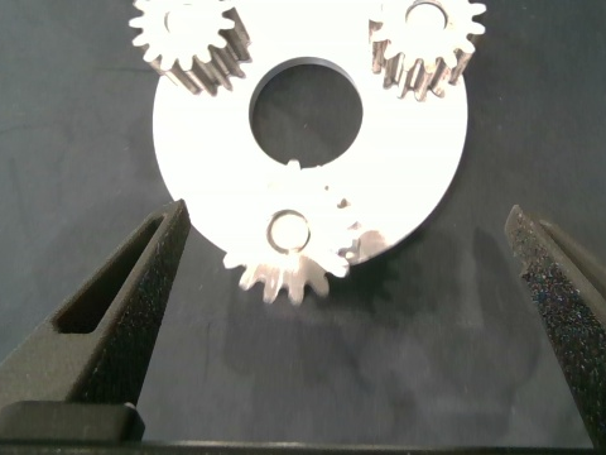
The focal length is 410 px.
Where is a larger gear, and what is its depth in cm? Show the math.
Pixel: (422, 29)
Edge pixels: (373, 50), (474, 50)
Apparent size = 474 - 373 = 101 px
Actual size ≈ 3.7 cm
Depth = focal length · actual size / apparent size = 410 · 3.7 / 101 = 15.0 cm
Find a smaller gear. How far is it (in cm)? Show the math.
Pixel: (192, 39)
Edge pixels: (139, 47), (246, 47)
Apparent size = 246 - 139 = 107 px
Actual size ≈ 4.2 cm
Depth = focal length · actual size / apparent size = 410 · 4.2 / 107 = 16.1 cm
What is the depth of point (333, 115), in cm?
18.5
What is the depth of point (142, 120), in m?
0.195
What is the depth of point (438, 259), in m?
0.178
